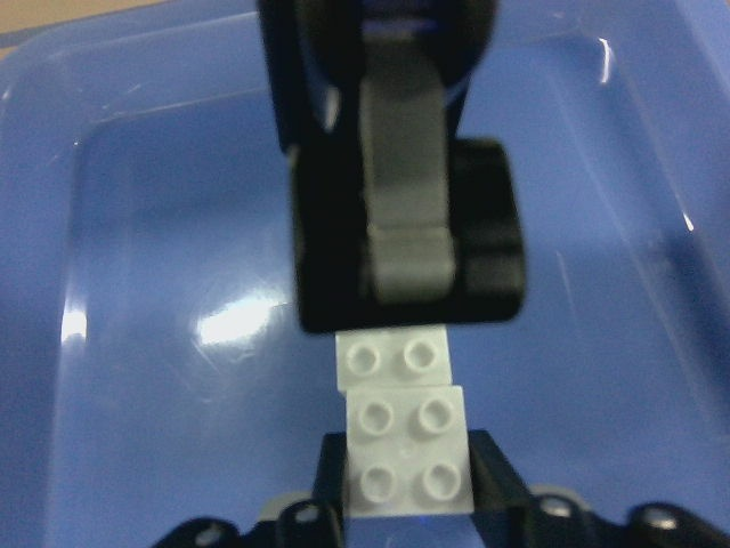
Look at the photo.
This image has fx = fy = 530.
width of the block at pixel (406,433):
3.1 centimetres.
